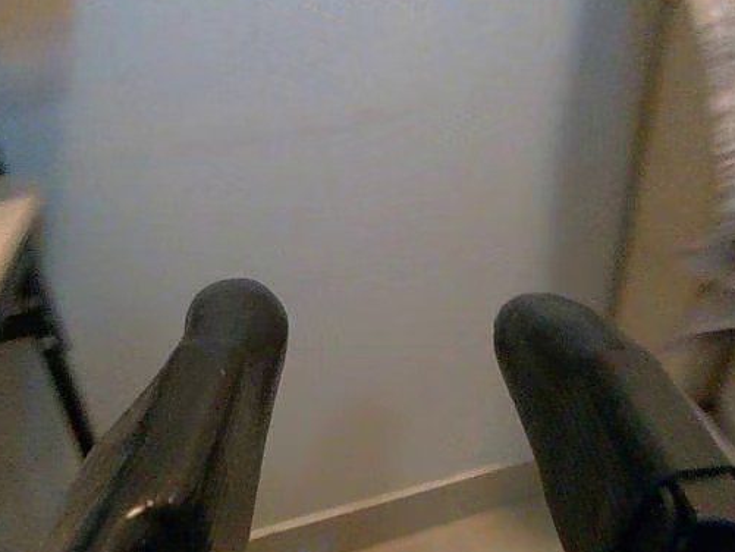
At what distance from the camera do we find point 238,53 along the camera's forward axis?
60.6cm

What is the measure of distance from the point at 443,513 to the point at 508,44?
0.717 metres

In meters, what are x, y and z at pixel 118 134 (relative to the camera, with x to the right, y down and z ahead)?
(-0.254, -0.144, 0.598)

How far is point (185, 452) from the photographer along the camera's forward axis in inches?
2.36

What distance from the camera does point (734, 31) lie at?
560mm

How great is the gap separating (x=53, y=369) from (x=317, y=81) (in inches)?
16.00

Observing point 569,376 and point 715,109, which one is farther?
point 715,109

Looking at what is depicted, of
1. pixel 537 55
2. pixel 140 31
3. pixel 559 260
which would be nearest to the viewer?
pixel 140 31

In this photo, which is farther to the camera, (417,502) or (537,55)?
(417,502)

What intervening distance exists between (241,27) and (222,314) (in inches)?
22.76

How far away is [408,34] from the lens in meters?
0.651

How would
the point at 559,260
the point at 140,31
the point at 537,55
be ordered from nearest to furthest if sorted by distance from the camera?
1. the point at 140,31
2. the point at 537,55
3. the point at 559,260

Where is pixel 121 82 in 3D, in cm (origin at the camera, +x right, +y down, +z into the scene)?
(-24.3, -19.0, 57.8)

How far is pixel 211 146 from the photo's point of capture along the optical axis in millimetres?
639

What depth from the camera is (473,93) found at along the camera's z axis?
27.74 inches

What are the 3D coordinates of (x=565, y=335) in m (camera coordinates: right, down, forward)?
(0.028, 0.008, 0.085)

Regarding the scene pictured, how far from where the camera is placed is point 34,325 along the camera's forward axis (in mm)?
568

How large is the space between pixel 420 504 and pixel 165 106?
0.709m

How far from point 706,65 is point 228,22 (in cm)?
46.0

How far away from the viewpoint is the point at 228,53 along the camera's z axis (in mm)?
603

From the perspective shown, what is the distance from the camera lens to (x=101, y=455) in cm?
6.2

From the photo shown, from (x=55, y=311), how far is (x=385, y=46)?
1.525ft
